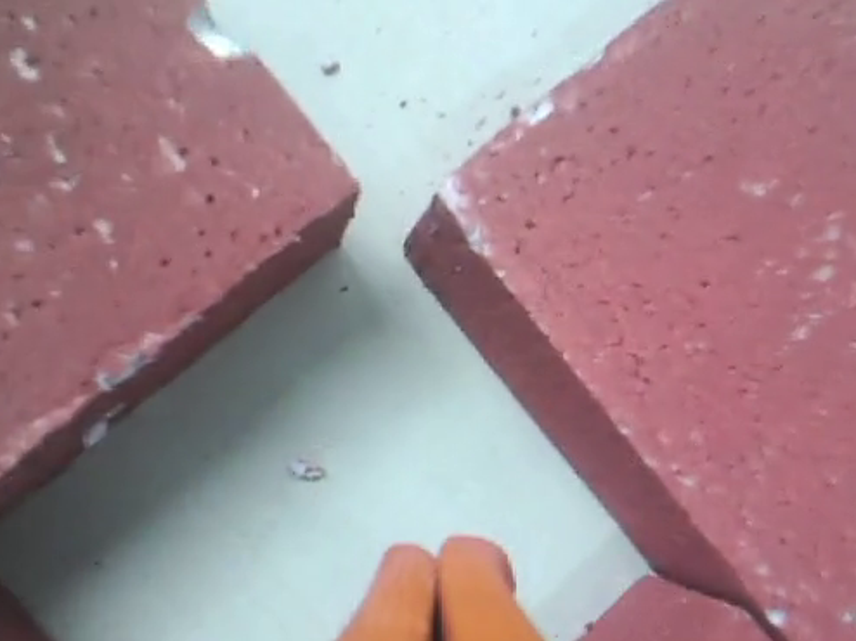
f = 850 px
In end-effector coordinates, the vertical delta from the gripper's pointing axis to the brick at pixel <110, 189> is 0.049 m up.
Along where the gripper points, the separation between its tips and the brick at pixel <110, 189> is 0.060 m.
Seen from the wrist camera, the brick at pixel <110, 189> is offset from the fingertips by 0.061 m to the left.
